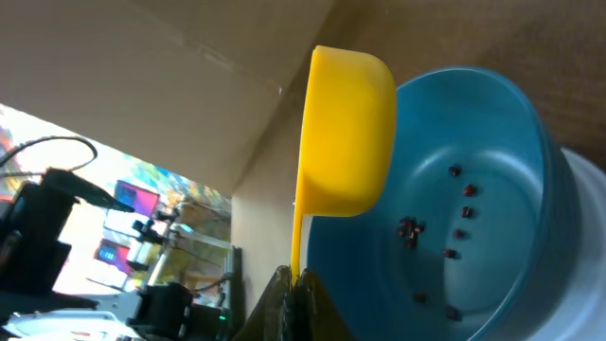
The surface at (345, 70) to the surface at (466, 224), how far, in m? Looks like 0.153 metres.
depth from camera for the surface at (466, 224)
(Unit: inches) 8.0 inches.
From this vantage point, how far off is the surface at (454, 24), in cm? It's roughly 35.7 centimetres from the lens.
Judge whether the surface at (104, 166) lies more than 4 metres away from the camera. no
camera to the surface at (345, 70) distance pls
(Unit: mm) It's roughly 106 millimetres from the lens.
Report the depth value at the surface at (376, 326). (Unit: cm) 19.6 centimetres or so.
